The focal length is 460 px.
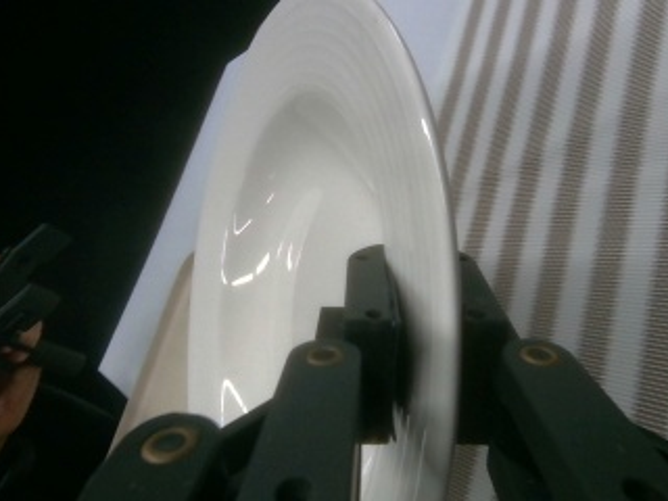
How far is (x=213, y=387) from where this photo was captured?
226 mm

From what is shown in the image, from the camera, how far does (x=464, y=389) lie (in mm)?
77

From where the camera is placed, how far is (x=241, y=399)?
0.694 ft

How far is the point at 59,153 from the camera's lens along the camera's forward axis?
2.577 feet

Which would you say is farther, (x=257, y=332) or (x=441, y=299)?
(x=257, y=332)

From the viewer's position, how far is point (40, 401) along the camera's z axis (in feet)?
1.559

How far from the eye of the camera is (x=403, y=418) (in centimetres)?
8.1

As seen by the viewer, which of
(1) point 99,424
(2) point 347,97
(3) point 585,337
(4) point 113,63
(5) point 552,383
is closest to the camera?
(5) point 552,383

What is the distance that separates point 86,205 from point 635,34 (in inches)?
32.56

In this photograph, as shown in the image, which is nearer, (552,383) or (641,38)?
(552,383)

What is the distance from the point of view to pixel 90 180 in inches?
31.80

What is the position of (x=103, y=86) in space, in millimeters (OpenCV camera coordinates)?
(-392, -280, 802)

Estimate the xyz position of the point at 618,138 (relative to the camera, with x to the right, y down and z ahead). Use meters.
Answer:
(0.129, -0.051, 0.195)

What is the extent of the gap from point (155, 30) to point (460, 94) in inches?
28.68

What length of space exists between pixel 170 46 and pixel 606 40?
0.802 m

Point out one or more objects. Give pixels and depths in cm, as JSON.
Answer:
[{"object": "white deep plate", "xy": [322, 209], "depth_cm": 18.5}]

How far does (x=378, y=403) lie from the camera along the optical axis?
8.0 cm

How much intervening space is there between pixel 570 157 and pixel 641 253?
2.54 inches
